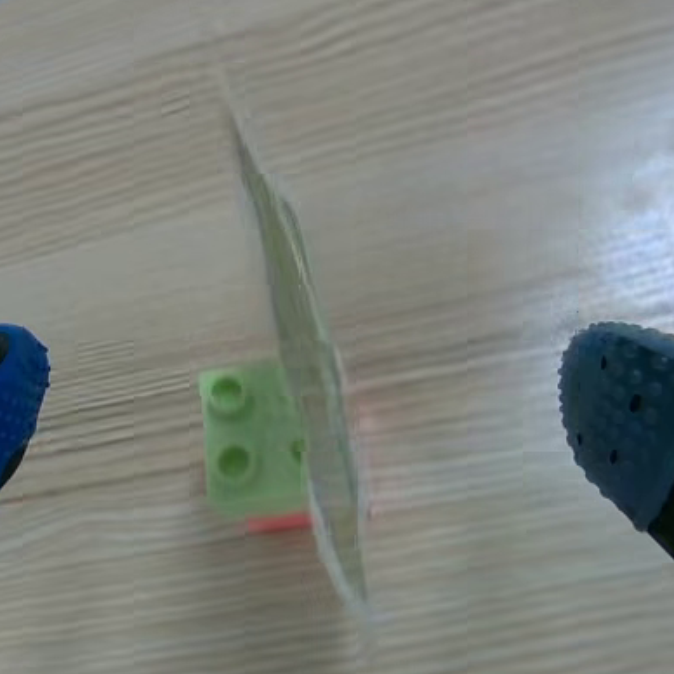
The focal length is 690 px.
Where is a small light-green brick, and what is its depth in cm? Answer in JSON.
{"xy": [240, 436], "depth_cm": 15.1}
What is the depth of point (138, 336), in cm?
22.1
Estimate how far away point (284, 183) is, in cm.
23.0
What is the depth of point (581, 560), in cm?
16.0
